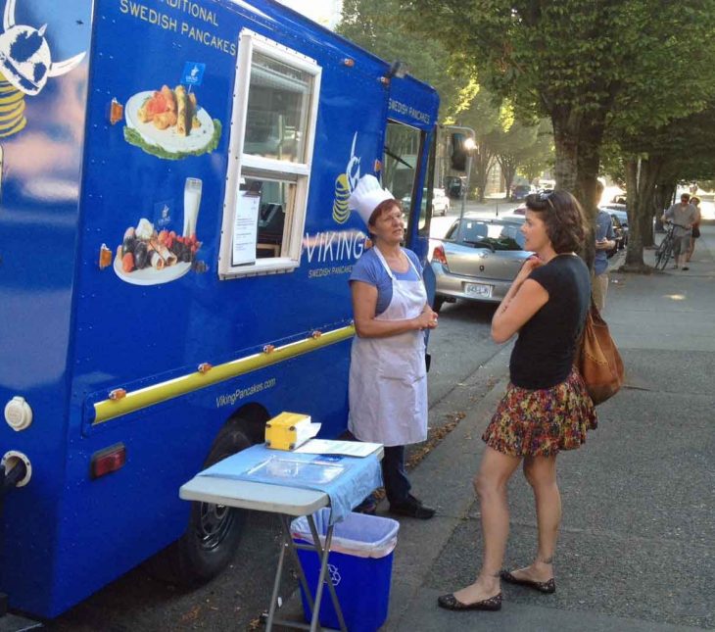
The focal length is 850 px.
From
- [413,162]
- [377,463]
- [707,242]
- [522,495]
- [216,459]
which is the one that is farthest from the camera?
[707,242]

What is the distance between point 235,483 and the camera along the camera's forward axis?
296 centimetres

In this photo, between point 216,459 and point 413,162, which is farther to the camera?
point 413,162

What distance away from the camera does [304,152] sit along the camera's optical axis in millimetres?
4383

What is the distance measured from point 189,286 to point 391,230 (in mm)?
1233

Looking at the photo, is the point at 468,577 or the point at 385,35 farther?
the point at 385,35

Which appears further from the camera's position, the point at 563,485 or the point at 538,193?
the point at 563,485

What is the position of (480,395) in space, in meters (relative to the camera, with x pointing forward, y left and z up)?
(8.61, -1.25, -0.81)

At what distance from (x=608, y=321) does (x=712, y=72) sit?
159 inches

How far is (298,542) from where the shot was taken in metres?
3.54

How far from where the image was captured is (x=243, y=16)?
3680 mm

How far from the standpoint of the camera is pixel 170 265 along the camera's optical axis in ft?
11.1

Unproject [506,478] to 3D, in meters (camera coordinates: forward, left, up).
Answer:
(3.89, -0.69, -0.75)

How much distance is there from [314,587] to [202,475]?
3.12 ft

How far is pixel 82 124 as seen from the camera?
2848 mm

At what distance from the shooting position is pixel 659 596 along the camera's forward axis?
408 cm

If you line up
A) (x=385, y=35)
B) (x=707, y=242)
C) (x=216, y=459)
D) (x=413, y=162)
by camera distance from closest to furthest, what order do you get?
(x=216, y=459)
(x=413, y=162)
(x=707, y=242)
(x=385, y=35)

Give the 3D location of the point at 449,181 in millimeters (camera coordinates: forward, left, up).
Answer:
(7781, -841, 1232)

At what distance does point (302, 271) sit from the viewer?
4.55 meters

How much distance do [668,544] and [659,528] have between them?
23 centimetres

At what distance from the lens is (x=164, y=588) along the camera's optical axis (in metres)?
4.13

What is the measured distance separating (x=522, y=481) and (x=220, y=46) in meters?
3.56

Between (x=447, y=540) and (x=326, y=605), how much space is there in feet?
4.24
